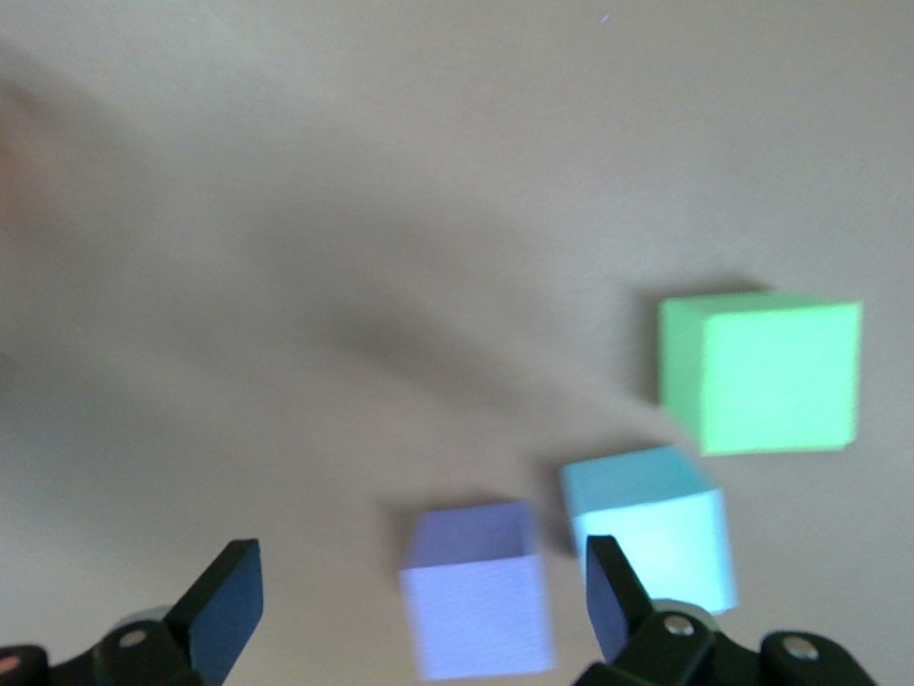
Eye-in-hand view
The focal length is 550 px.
**Question:** Which image half, right or left, should the arm drop a lid in so it is on the other side from the green block located at x=760, y=372?
A) left
B) right
**Answer:** A

**Question:** Once the image is turned upside down by a half-turn rotation, is the green block located at x=760, y=372 on the right or left of the purple block located at x=476, y=588?
A) left
B) right
**Answer:** A

**Question:** Compared with the purple block located at x=476, y=588, does the green block located at x=760, y=372 have more room between it and the photo's top edge?
A) no
B) yes
**Answer:** A

**Question:** Viewing this image upside down (turned, not mirrored), which side of the light blue block located at x=650, y=526 is the purple block located at x=476, y=588 on, left or right?
A) right
B) left
**Answer:** A

**Question:** Which of the light blue block located at x=650, y=526 or the green block located at x=760, y=372 survives longer if the picture is cropped downward from its top?
A) the green block
B) the light blue block
**Answer:** B

